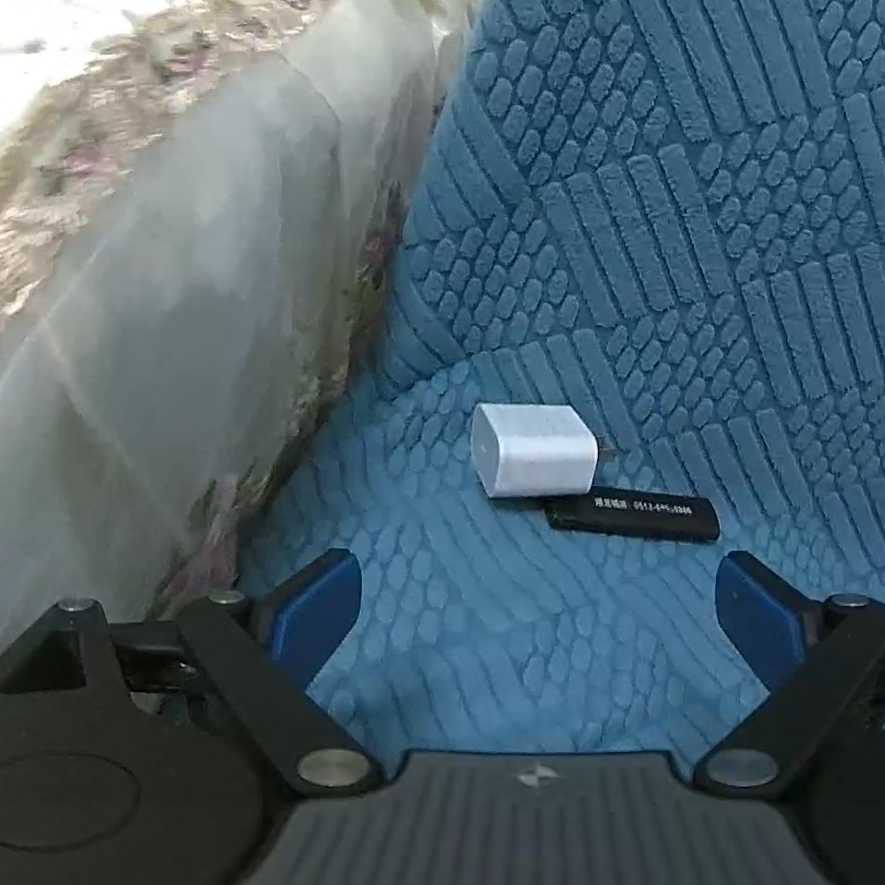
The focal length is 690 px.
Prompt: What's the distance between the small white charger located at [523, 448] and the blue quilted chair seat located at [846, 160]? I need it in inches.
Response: 6.7 in

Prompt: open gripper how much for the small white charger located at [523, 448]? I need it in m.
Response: 0.054 m

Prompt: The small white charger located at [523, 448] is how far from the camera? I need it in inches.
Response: 10.6 in

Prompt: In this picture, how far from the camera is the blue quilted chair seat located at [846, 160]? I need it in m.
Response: 0.236 m

